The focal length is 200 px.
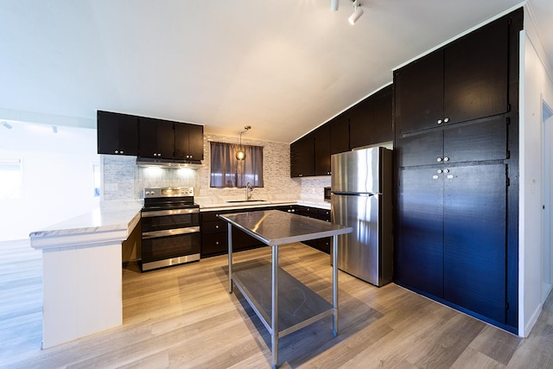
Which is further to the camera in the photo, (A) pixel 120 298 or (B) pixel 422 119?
(B) pixel 422 119

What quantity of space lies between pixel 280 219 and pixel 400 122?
6.22 feet

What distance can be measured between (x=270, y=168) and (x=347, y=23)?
3.17 meters

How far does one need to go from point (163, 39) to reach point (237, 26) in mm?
701

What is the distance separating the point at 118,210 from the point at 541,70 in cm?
493

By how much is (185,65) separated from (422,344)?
3.39 metres

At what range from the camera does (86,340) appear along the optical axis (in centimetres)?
165

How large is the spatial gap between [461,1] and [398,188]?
1.76m

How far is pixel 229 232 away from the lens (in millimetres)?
2420

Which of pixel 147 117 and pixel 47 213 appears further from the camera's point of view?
pixel 47 213

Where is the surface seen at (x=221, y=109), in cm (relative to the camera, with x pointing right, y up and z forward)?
(-86, 118, 321)

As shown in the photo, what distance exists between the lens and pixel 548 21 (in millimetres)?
1769

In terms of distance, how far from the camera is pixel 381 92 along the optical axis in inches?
118

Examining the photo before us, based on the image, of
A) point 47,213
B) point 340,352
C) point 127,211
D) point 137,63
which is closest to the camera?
point 340,352

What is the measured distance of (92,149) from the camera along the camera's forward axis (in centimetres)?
532

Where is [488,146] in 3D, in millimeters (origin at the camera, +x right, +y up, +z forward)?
(1880, 337, 1814)

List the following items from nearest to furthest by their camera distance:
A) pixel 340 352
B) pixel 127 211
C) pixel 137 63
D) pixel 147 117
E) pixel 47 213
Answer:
pixel 340 352, pixel 137 63, pixel 127 211, pixel 147 117, pixel 47 213

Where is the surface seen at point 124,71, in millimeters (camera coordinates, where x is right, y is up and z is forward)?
(-1658, 1238, 2238)

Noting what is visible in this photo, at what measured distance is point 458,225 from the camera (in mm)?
2012

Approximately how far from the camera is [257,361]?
1.44m

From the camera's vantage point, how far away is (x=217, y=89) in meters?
2.73

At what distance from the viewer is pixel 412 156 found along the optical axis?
7.81 feet

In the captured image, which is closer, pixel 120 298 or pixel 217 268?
pixel 120 298
